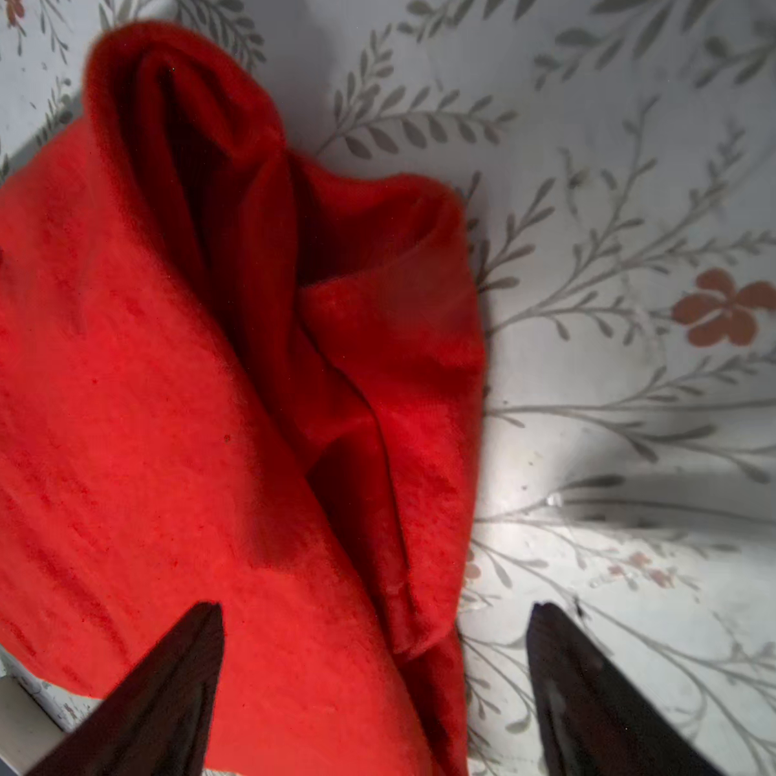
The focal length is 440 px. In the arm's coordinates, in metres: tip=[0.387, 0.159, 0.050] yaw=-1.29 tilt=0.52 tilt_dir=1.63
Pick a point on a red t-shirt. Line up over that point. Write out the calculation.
Red t-shirt: pixel (114, 403)
Where the gripper would land: (419, 552)
Gap right in the picture ≈ -0.087 m
Gap up in the picture ≈ 0.030 m
Picture right, in the arm's axes = (cos(yaw), sin(yaw)) = (cos(-1.29), sin(-1.29)) = (0.277, -0.961)
Picture up, in the arm's axes = (-sin(yaw), cos(yaw)) = (0.961, 0.277)
Move = gap right × picture right + gap up × picture up = -0.087 × (0.277, -0.961) + 0.030 × (0.961, 0.277) = (0.005, 0.092) m
New position = tip + move = (0.387, 0.159) + (0.005, 0.092) = (0.392, 0.251) m
Length of the move = √(0.005² + 0.092²) = 0.092 m
Lined up before the move (within 0.02 m)? 0.092 ≥ 0.02, so no
